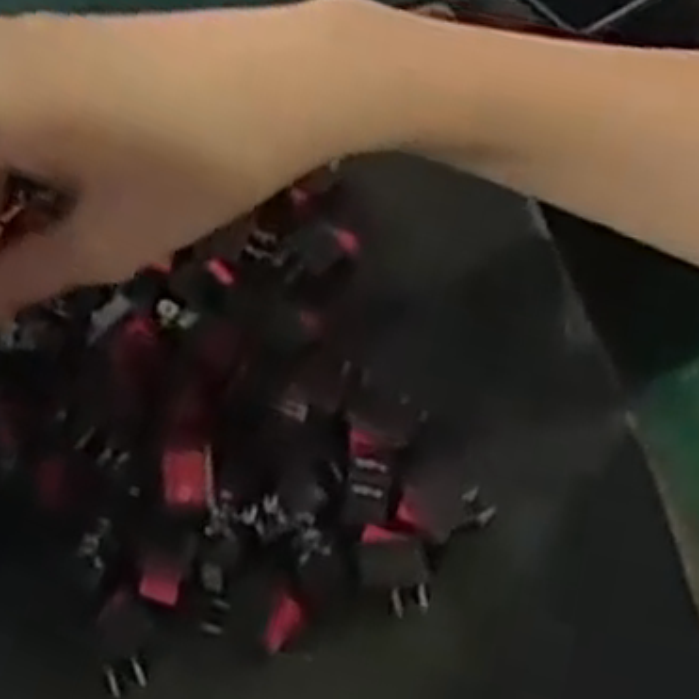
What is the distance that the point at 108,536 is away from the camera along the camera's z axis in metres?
0.356

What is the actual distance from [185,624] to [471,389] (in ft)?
0.353

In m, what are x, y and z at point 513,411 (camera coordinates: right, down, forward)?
(0.048, 0.018, 0.391)

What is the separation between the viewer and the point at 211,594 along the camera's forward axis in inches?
13.95

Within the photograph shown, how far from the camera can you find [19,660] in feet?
1.164

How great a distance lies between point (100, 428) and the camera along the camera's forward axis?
1.194ft

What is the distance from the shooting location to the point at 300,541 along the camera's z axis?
358 mm

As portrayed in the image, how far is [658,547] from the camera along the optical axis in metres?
0.367

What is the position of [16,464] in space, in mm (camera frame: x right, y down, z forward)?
(-93, 32, 369)

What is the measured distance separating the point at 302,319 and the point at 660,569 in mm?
123

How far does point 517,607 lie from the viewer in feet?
1.169

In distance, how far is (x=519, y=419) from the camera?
389 mm

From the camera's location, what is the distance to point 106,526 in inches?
14.05

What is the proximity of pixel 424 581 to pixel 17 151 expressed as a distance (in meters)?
0.156

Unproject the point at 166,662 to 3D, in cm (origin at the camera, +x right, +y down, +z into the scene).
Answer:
(-4.8, 8.1, 35.2)
